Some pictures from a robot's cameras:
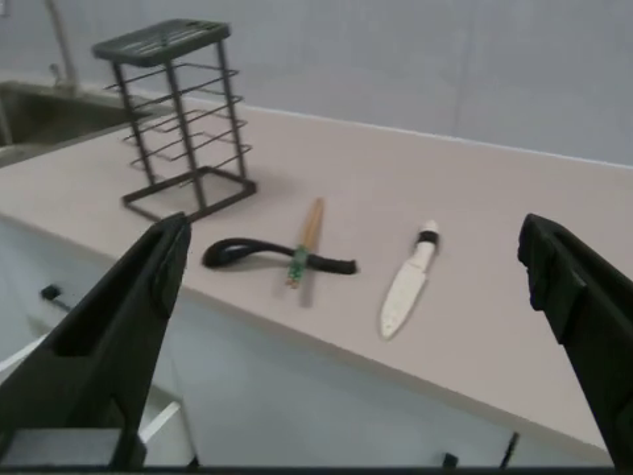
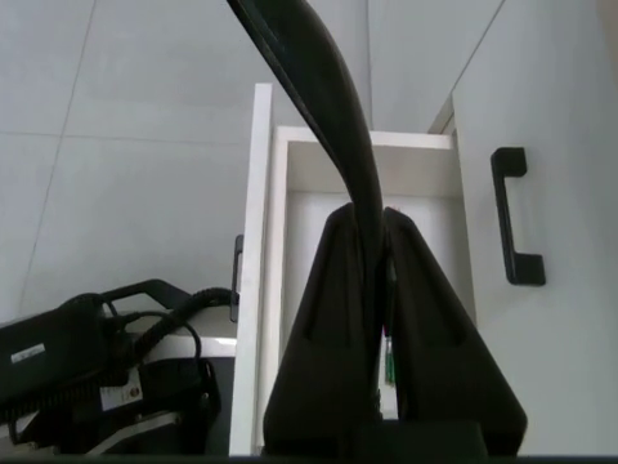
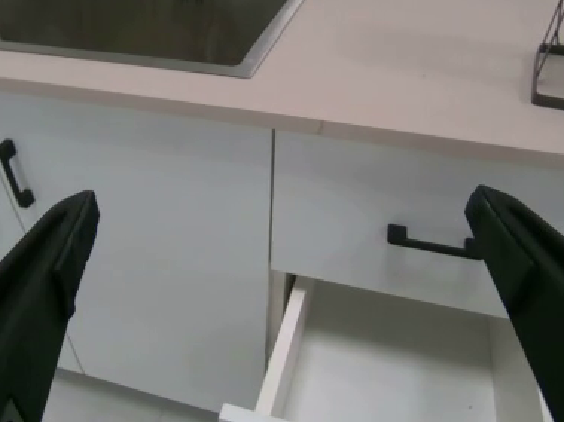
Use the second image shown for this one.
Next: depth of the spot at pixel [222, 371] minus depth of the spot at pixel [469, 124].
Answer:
From the camera, the spot at pixel [222, 371] is more distant than the spot at pixel [469, 124] by 26.7 cm.
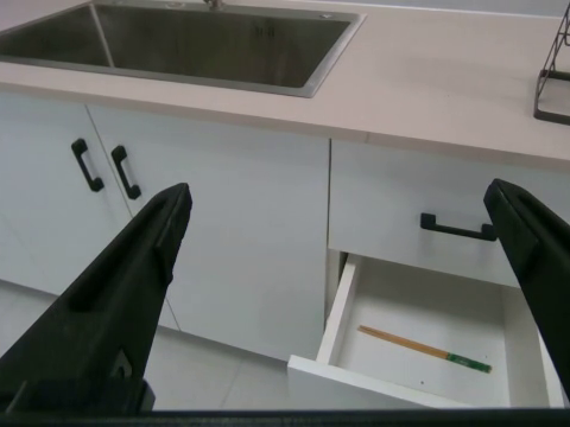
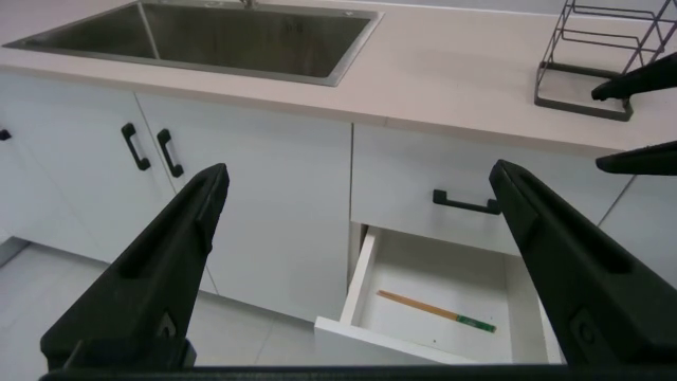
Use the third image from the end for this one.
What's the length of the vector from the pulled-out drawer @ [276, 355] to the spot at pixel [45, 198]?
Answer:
Between the pulled-out drawer @ [276, 355] and the spot at pixel [45, 198], the distance is 37.8 cm.
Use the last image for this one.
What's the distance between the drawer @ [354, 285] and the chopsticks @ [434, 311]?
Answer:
The segment joining the drawer @ [354, 285] and the chopsticks @ [434, 311] has a length of 21.4 cm.
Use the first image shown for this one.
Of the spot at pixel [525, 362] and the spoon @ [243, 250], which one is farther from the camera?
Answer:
Of the spoon @ [243, 250] and the spot at pixel [525, 362], the one farther from the camera is the spoon @ [243, 250].
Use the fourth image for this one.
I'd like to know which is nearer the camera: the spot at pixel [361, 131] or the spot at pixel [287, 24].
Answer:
Of the spot at pixel [361, 131] and the spot at pixel [287, 24], the shallower in depth is the spot at pixel [361, 131].
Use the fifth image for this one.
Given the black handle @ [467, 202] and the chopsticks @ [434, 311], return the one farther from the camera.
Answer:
Checking the black handle @ [467, 202] against the chopsticks @ [434, 311], the farther from the camera turns out to be the chopsticks.
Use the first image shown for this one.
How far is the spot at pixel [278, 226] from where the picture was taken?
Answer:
The spot at pixel [278, 226] sits 52.0 cm from the camera.
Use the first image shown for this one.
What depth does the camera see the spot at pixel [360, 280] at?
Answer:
The spot at pixel [360, 280] appears at a camera distance of 43.4 cm.
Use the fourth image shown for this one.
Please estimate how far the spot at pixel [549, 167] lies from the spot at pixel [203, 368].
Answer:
A straight line from the spot at pixel [549, 167] to the spot at pixel [203, 368] would be 90.7 cm long.
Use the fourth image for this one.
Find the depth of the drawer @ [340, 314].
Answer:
The scene depth at the drawer @ [340, 314] is 60.0 cm.
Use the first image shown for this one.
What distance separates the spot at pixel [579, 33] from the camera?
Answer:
The spot at pixel [579, 33] appears at a camera distance of 69.6 cm.
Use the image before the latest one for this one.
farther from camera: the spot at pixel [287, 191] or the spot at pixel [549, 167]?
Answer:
Of the spot at pixel [287, 191] and the spot at pixel [549, 167], the one farther from the camera is the spot at pixel [287, 191].
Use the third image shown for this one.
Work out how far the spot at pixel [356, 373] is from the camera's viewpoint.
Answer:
The estimated depth of the spot at pixel [356, 373] from the camera is 72.5 cm.
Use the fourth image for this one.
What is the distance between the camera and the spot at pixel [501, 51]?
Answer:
The range from the camera to the spot at pixel [501, 51] is 67.2 cm.
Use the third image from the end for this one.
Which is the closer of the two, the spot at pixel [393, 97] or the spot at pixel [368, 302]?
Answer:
Of the spot at pixel [393, 97] and the spot at pixel [368, 302], the lower depth value goes to the spot at pixel [393, 97].
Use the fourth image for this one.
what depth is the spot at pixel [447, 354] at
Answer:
The spot at pixel [447, 354] has a depth from the camera of 67.9 cm.
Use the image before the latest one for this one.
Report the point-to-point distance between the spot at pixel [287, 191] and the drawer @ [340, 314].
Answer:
The distance separating the spot at pixel [287, 191] and the drawer @ [340, 314] is roughly 20.7 cm.
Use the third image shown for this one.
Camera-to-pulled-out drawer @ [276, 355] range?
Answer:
The scene depth at the pulled-out drawer @ [276, 355] is 59.3 cm.
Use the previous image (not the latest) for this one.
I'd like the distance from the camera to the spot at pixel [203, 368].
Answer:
The estimated depth of the spot at pixel [203, 368] from the camera is 102.2 cm.
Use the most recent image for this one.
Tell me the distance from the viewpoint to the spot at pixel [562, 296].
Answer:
The depth of the spot at pixel [562, 296] is 9.2 cm.
